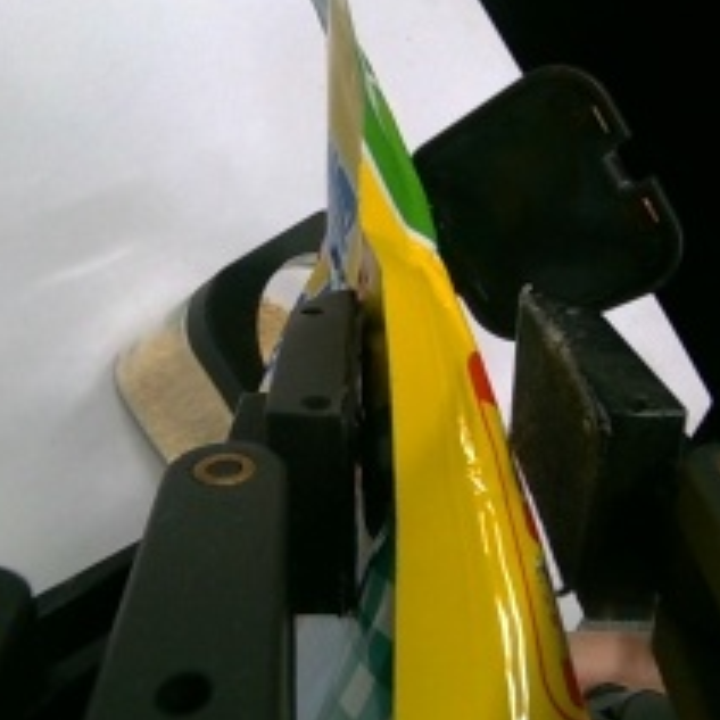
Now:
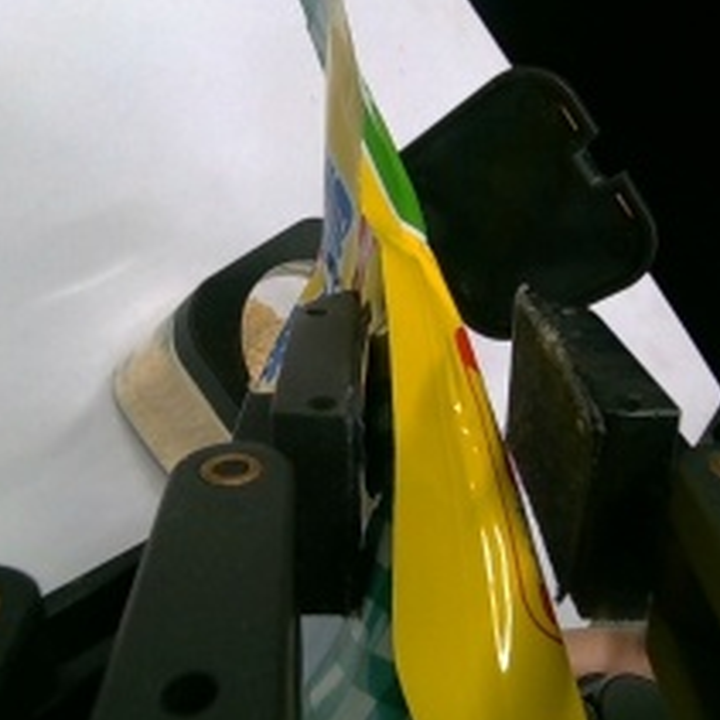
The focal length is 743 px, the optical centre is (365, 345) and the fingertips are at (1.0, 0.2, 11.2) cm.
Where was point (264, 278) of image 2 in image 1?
[282, 268]
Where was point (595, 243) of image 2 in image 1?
[618, 247]
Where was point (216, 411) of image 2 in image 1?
[227, 402]
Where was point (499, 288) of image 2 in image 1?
[516, 288]
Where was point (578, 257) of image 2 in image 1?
[600, 260]
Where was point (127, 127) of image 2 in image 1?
[134, 107]
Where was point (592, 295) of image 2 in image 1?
[614, 297]
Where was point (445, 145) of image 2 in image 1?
[468, 141]
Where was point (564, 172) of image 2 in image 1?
[591, 174]
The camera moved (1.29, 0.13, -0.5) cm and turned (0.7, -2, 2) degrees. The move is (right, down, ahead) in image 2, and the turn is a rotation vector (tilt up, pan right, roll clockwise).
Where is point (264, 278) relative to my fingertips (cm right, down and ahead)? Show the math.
In image 1: (282, 268)
Lens distortion: small
With the camera's turn undone = (282, 268) rotated by (-0.7, 2, -2) degrees = (306, 280)
Shift in x = 306 - 264 = 42 px
Pixels from centre = 306 - 365 = -59 px
Depth = (focal length * move right - pixels from centre * move ahead) / shift = (743 * 1.29 - (-59) * (-0.5)) / 42 = (958.47 - 29.5) / 42 = 928.97 / 42 = 22.1 cm
Right of the camera = (x - centre x) * depth / focal length = (264 - 365) * 22.1 / 743 = -3.0 cm
Down from the camera = (y - centre y) * depth / focal length = (278 - 345) * 22.1 / 743 = -2.0 cm
Offset = (right, down, depth) - fingertips = (-3.0, -2.0, 22.1) - (1.0, 0.2, 11.2) = (-4.0, -2.2, 10.9) cm
Would closing now pinch that exact spot? no
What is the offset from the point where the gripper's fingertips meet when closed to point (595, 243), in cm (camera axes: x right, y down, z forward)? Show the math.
In image 1: (618, 247)
Lens distortion: small
With the camera's turn undone = (618, 247) rotated by (-0.7, 2, -2) degrees = (643, 246)
Shift in x = 643 - 595 = 48 px
Pixels from centre = 643 - 365 = 278 px
Depth = (focal length * move right - pixels from centre * move ahead) / shift = (743 * 1.29 - 278 * (-0.5)) / 48 = (958.47 - (-139)) / 48 = 1097.47 / 48 = 22.9 cm
Right of the camera = (x - centre x) * depth / focal length = (595 - 365) * 22.9 / 743 = 7.1 cm
Down from the camera = (y - centre y) * depth / focal length = (243 - 345) * 22.9 / 743 = -3.1 cm
Offset = (right, down, depth) - fingertips = (7.1, -3.1, 22.9) - (1.0, 0.2, 11.2) = (6.1, -3.3, 11.7) cm
Would closing now pinch that exact spot? no
